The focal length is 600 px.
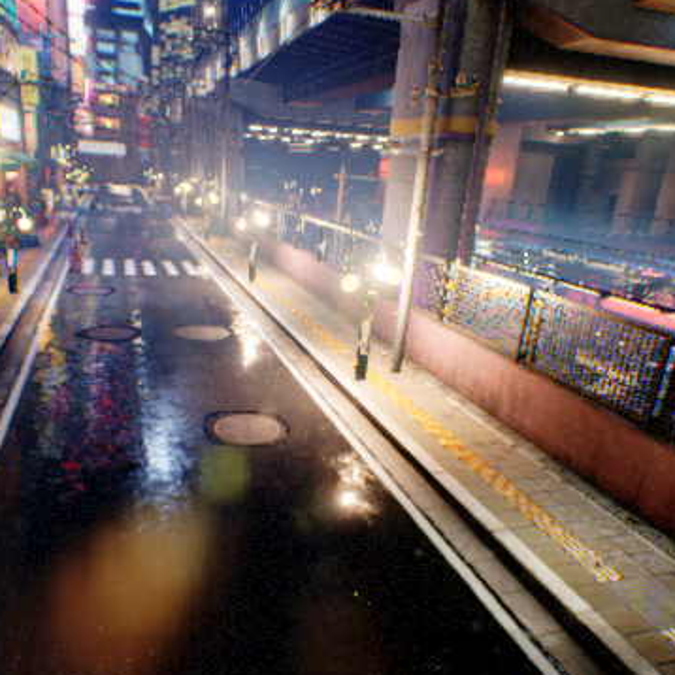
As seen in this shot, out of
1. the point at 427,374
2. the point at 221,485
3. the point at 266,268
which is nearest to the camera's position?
the point at 221,485

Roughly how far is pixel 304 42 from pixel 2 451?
26.7 metres

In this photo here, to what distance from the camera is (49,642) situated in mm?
4766

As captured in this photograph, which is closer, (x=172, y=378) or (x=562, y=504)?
(x=562, y=504)

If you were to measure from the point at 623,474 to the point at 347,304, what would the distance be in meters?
9.65

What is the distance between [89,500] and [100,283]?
13670mm

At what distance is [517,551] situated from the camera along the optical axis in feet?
21.3

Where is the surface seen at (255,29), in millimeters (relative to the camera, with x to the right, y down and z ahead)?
(-4968, -17791, 36485)

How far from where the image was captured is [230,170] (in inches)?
1759

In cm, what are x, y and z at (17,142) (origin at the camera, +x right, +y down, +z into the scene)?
(-1514, -909, 2814)

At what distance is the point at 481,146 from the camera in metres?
15.3

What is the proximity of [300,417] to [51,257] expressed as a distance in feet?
53.3

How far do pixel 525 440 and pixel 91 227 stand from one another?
102 ft

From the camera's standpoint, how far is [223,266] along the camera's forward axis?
23216 millimetres

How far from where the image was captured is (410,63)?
54.4 ft

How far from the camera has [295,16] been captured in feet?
95.2

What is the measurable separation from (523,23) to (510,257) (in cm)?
1320

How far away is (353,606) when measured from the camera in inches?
223

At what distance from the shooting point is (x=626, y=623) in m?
5.57

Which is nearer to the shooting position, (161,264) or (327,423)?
(327,423)

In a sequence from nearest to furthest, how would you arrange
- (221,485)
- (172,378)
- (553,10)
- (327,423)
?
(221,485)
(327,423)
(172,378)
(553,10)

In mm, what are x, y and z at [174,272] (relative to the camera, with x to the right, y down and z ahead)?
(-6144, -2340, 22290)
